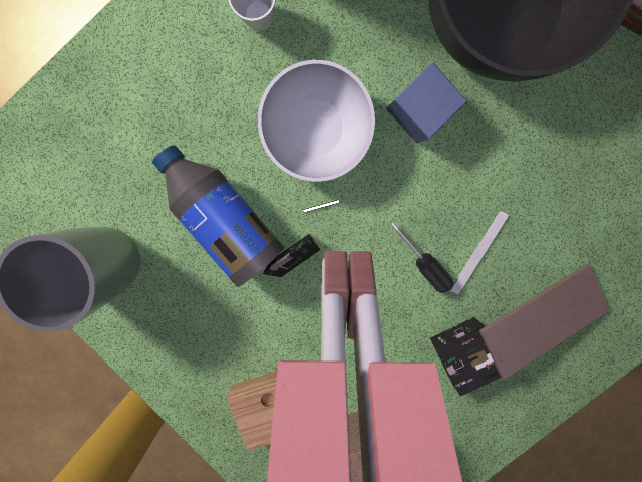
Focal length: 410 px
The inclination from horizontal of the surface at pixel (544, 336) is 12°.
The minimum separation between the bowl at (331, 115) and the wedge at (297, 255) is 6.0 cm.
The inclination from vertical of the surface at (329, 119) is 90°.
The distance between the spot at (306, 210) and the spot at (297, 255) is 6.1 cm.
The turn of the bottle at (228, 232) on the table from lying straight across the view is 51°.
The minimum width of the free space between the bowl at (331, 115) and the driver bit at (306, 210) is 3.6 cm.
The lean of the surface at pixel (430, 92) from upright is 90°.
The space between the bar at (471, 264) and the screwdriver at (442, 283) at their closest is 0.7 cm.
